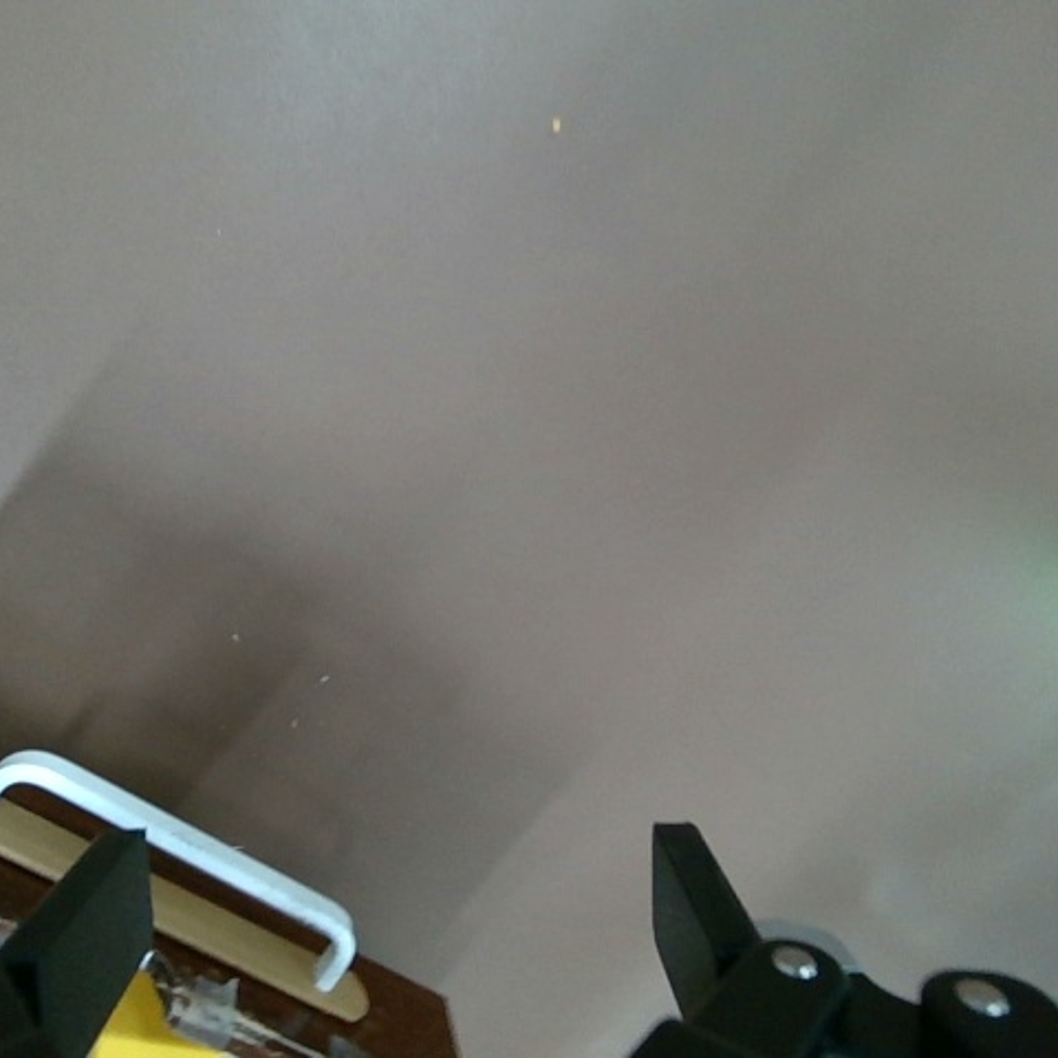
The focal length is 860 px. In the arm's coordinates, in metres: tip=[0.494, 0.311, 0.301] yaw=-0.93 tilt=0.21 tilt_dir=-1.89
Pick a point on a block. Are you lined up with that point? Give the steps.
Block: at (139, 1023)
Where the gripper would land: (365, 487)
Offset right in the picture: about -0.094 m
Offset up in the picture: about -0.157 m
Picture right, in the arm's axes = (cos(yaw), sin(yaw)) = (cos(-0.93), sin(-0.93)) = (0.598, -0.802)
Picture up, in the arm's axes = (-sin(yaw), cos(yaw)) = (0.802, 0.598)
Move = offset right * picture right + offset up * picture up = -0.094 * (0.598, -0.802) + (-0.157) * (0.802, 0.598) = (-0.182, -0.018) m
New position = tip + move = (0.494, 0.311) + (-0.182, -0.018) = (0.312, 0.293) m
Length of the move = sqrt((-0.182)^2 + (-0.018)^2) = 0.183 m
Lined up (within 0.02 m)? 0.183 >= 0.02, so no
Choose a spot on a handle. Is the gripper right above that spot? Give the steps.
Handle: at (170, 843)
Where the gripper would land: (365, 487)
Offset right in the picture: about -0.084 m
Offset up in the picture: about -0.104 m
Picture right, in the arm's axes = (cos(yaw), sin(yaw)) = (cos(-0.93), sin(-0.93)) = (0.598, -0.802)
Picture up, in the arm's axes = (-sin(yaw), cos(yaw)) = (0.802, 0.598)
Move = offset right * picture right + offset up * picture up = -0.084 * (0.598, -0.802) + (-0.104) * (0.802, 0.598) = (-0.134, 0.005) m
New position = tip + move = (0.494, 0.311) + (-0.134, 0.005) = (0.360, 0.316) m
Length of the move = sqrt((-0.134)^2 + 0.005^2) = 0.134 m
Lined up (within 0.02 m)? 0.134 >= 0.02, so no
